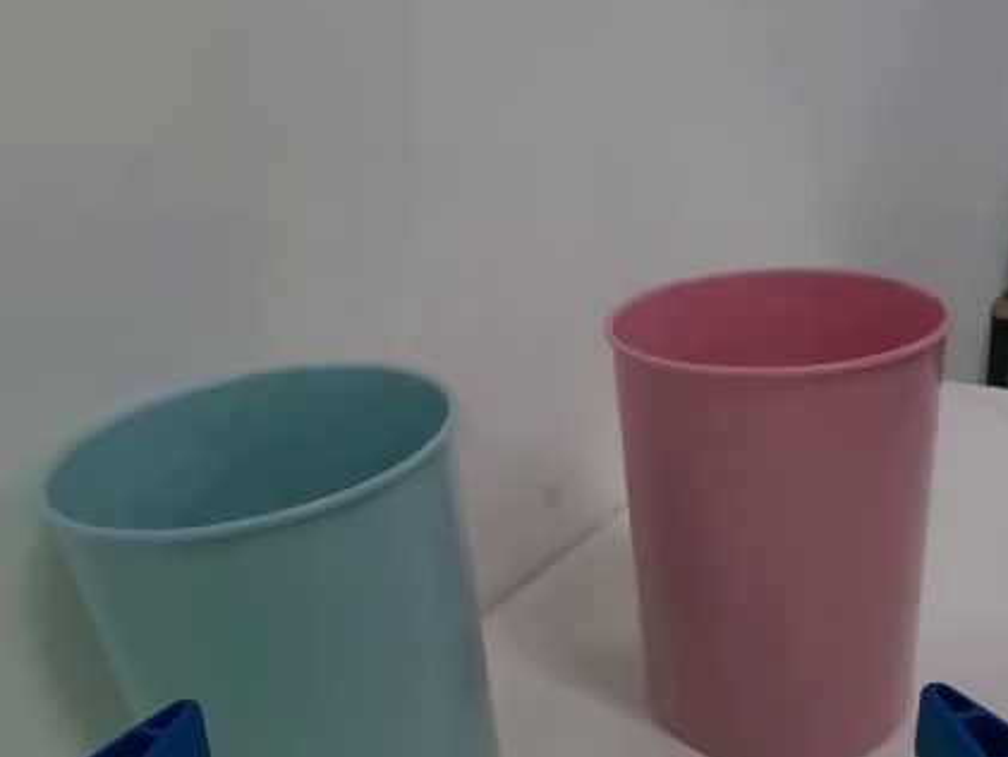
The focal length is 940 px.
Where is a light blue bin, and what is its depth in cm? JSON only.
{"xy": [300, 688], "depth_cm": 34.7}
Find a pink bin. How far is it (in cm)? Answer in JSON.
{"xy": [781, 523], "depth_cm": 42.7}
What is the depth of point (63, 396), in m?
0.399
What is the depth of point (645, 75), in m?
0.656
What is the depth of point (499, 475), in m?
0.633
